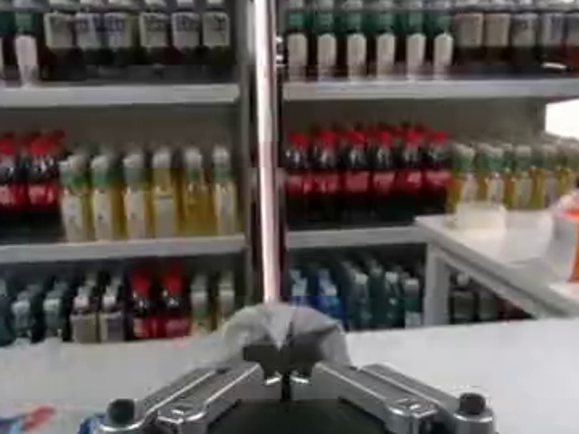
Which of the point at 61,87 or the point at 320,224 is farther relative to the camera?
the point at 320,224

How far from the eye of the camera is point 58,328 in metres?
1.273

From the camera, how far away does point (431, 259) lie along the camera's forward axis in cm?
119.3

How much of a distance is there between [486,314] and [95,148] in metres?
1.152

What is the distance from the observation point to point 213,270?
147.0 cm

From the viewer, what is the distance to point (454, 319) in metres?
1.419

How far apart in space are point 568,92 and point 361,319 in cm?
79.0

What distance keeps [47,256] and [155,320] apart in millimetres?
296

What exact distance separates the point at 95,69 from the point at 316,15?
540 millimetres

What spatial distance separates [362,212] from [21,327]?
89.2 centimetres

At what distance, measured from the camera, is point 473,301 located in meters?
1.418

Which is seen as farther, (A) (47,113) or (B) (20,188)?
(A) (47,113)

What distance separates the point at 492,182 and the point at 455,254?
0.425 meters

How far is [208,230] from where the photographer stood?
4.261ft

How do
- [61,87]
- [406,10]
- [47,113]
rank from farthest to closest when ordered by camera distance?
[47,113], [406,10], [61,87]

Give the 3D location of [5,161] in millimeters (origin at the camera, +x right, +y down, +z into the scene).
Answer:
(-660, -129, 1211)

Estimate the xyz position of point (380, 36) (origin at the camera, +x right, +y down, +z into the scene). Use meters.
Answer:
(0.219, -0.437, 1.320)

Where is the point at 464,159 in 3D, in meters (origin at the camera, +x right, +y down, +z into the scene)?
(0.442, -0.144, 1.380)

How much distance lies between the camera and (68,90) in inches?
46.70

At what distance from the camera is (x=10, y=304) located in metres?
1.299

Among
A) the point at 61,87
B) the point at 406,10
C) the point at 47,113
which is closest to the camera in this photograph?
the point at 61,87

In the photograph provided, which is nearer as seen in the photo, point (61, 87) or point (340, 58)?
point (61, 87)

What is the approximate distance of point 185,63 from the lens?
128.7 centimetres
